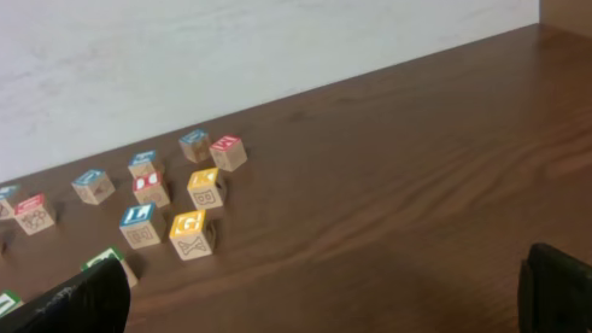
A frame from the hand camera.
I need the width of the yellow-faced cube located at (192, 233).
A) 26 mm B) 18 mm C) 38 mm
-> C
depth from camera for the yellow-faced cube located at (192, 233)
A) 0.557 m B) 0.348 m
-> B
